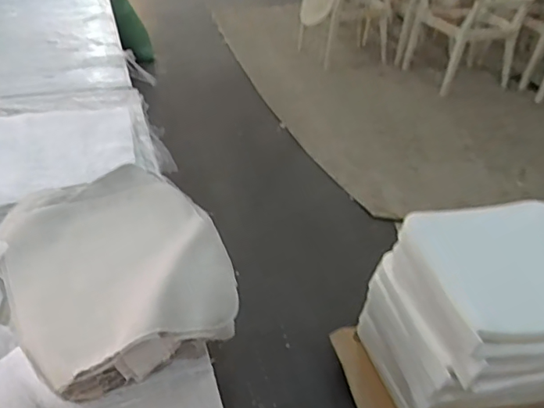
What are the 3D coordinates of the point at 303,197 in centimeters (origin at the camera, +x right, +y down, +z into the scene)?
(14.3, -3.3, 263.8)

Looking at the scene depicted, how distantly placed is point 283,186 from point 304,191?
0.109m

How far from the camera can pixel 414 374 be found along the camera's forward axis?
1447 millimetres

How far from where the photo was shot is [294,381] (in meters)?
1.739

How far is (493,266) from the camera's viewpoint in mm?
1674

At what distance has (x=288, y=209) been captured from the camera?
258.9 cm

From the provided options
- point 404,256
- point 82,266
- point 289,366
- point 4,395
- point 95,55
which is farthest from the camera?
point 95,55

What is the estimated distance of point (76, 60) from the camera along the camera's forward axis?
89.02 inches

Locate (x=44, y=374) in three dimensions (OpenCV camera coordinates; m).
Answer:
(-0.420, 0.315, 0.874)

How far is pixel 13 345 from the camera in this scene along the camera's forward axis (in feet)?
2.993

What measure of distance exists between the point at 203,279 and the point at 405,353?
28.55 inches

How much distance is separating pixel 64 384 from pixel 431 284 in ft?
2.899

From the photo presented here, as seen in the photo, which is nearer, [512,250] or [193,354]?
[193,354]

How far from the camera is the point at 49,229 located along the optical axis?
107.6cm

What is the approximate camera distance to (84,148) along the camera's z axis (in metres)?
1.629

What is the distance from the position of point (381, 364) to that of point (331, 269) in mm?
875

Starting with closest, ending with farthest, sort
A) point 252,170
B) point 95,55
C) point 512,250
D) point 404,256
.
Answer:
point 404,256
point 512,250
point 95,55
point 252,170

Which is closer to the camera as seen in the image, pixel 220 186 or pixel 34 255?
pixel 34 255

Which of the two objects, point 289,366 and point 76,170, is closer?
point 76,170

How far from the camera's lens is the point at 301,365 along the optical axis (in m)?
1.791

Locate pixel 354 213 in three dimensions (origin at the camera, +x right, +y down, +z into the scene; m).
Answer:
(0.381, 0.048, 2.583)

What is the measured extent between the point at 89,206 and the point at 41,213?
0.116m

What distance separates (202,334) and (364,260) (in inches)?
62.07
